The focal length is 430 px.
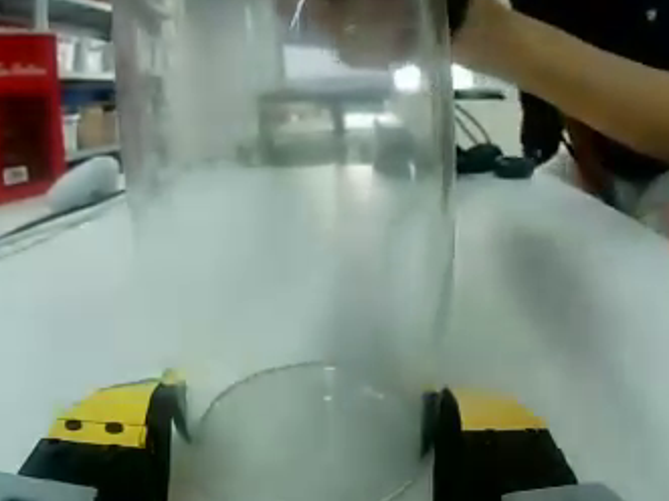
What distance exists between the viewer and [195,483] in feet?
0.332

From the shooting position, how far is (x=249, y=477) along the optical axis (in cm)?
9.6

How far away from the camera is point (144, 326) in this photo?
19.2 centimetres

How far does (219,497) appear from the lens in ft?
0.315
